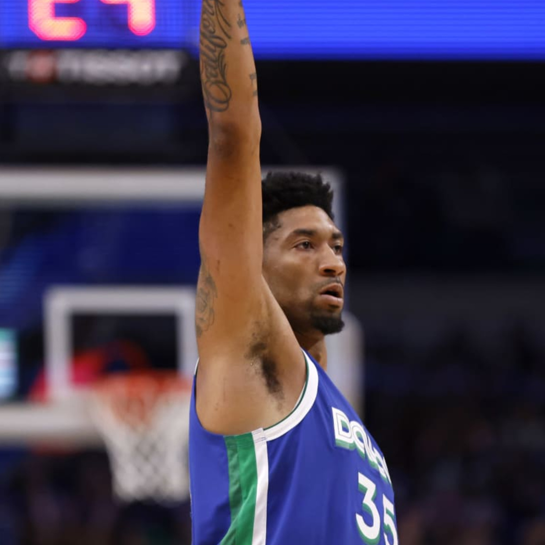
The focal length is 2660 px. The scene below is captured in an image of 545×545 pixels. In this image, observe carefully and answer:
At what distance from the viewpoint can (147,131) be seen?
49.3 feet

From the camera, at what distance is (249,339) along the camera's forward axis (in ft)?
16.4

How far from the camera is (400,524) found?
21.6 m

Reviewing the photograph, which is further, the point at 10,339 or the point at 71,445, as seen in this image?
the point at 71,445

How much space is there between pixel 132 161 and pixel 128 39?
90.8 inches

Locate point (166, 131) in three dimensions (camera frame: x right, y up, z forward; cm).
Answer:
(-60, 79, 1494)

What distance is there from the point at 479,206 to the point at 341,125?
294 cm

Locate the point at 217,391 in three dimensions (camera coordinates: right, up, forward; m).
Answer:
(-0.10, -0.22, 5.00)

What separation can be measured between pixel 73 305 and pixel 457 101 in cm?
593

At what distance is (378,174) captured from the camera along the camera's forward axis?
25.1 meters

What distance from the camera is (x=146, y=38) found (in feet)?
42.8

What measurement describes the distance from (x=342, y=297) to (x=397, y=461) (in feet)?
60.5

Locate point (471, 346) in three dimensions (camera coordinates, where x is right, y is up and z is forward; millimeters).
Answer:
(1871, -697, 24942)

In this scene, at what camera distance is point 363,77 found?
19.5 metres

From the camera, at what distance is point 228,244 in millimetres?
4934

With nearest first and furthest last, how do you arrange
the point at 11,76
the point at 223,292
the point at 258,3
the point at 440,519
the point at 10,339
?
the point at 223,292 < the point at 11,76 < the point at 10,339 < the point at 258,3 < the point at 440,519

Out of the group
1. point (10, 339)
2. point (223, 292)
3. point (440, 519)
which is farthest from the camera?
point (440, 519)

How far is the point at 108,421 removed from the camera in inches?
591

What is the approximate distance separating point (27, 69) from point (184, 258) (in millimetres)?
2963

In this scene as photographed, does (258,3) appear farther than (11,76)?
Yes

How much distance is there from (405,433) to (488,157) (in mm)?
2609

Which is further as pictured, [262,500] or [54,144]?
[54,144]

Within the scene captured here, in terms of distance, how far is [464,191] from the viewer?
2554 centimetres
